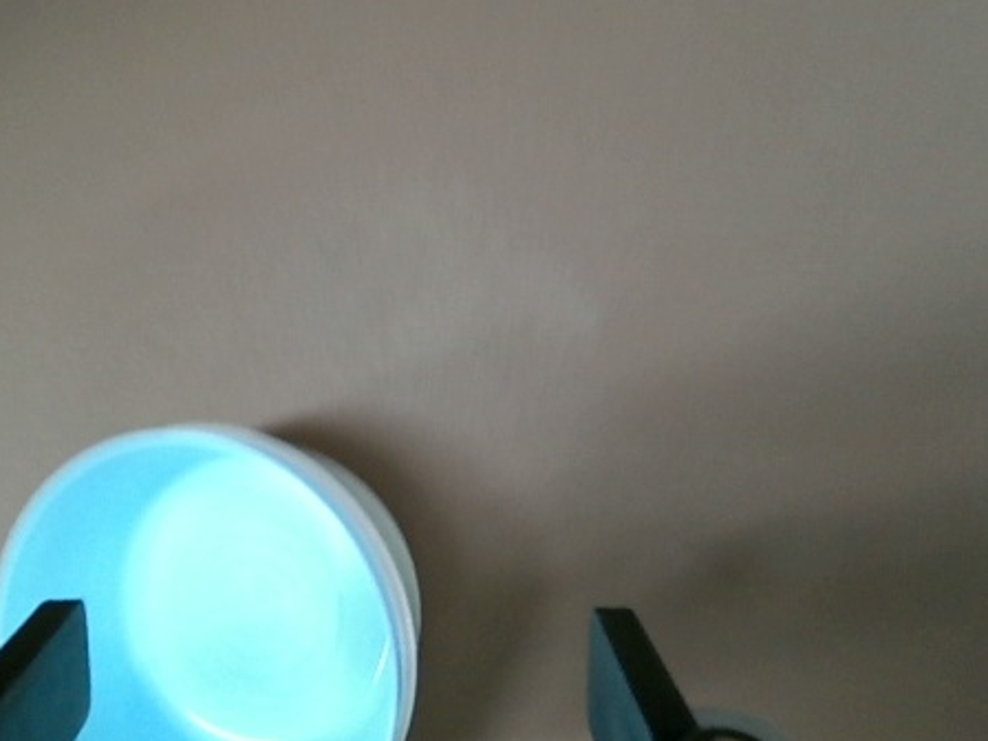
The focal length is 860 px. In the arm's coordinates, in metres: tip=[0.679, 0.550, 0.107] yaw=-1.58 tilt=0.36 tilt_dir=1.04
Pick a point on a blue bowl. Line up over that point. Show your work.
Blue bowl: at (210, 664)
Going straight down, the gripper lands at: (474, 522)
Error right in the picture ≈ -0.084 m
Error up in the picture ≈ -0.046 m
Picture right, in the arm's axes = (cos(yaw), sin(yaw)) = (cos(-1.58), sin(-1.58)) = (-0.009, -1.000)
Picture up, in the arm's axes = (-sin(yaw), cos(yaw)) = (1.000, -0.009)
Move = error right × picture right + error up × picture up = -0.084 × (-0.009, -1.000) + (-0.046) × (1.000, -0.009) = (-0.045, 0.084) m
New position = tip + move = (0.679, 0.550) + (-0.045, 0.084) = (0.634, 0.634) m
Length of the move = √((-0.045)² + 0.084²) = 0.095 m
Lined up to begin with (within 0.02 m)? 0.095 ≥ 0.02, so no
